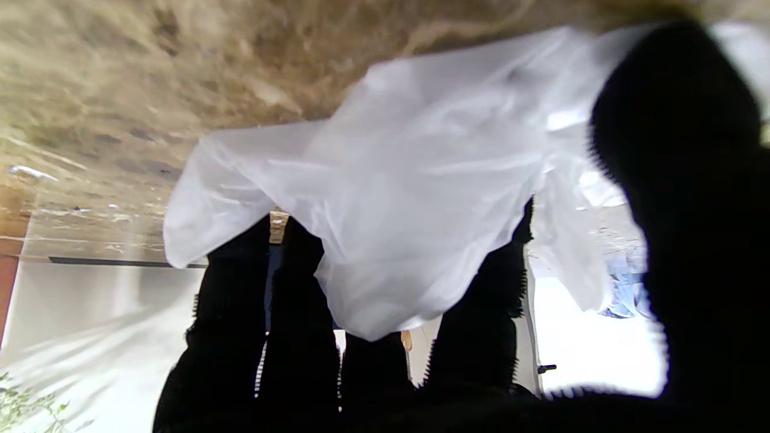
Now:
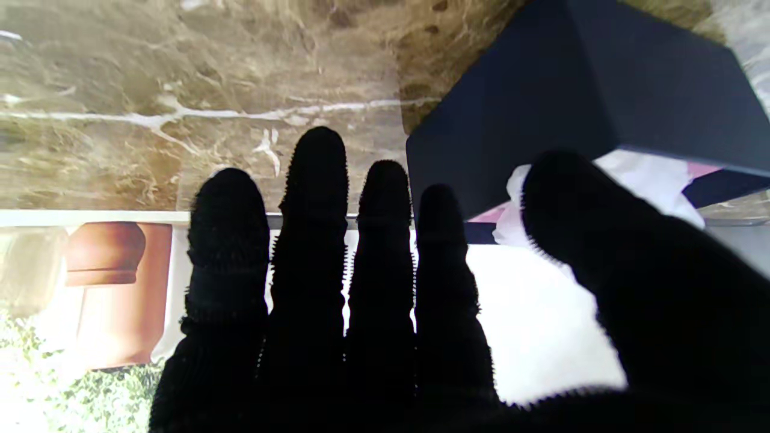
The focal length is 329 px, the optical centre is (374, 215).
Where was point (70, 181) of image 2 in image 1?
out of view
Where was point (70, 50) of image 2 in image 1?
out of view
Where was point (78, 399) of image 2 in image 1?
out of view
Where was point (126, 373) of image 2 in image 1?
out of view
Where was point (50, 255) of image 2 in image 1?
out of view
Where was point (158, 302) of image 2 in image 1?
out of view
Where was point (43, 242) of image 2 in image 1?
out of view
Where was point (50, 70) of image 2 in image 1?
out of view
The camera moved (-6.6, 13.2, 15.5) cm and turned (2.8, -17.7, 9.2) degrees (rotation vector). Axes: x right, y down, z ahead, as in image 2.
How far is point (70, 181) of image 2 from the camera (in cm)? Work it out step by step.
In image 1: out of view, so can't triangulate
Estimated depth ~ 26.1 cm
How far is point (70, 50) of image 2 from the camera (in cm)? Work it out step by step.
In image 1: out of view, so can't triangulate
Estimated depth ~ 14.3 cm
